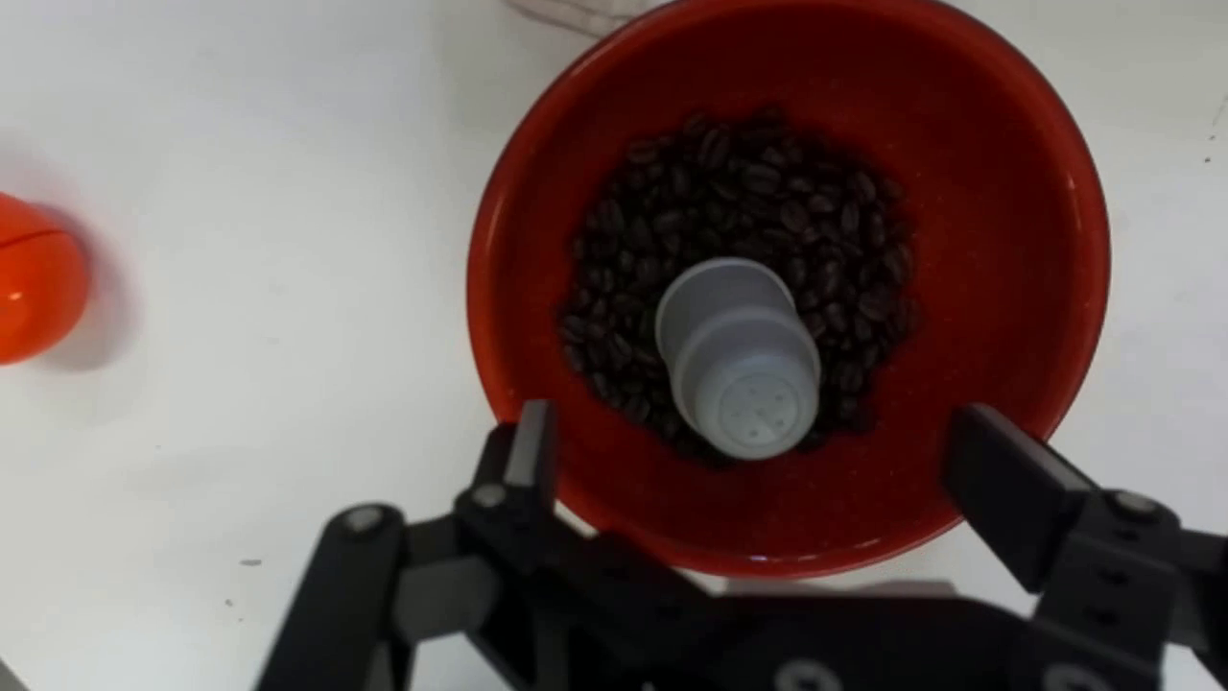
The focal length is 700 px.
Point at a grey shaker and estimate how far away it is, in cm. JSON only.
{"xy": [734, 335], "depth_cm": 17.9}
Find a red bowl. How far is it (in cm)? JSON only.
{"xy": [1017, 210], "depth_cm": 18.5}
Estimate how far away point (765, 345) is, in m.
0.175
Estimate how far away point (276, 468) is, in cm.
28.3
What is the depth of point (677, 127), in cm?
21.1
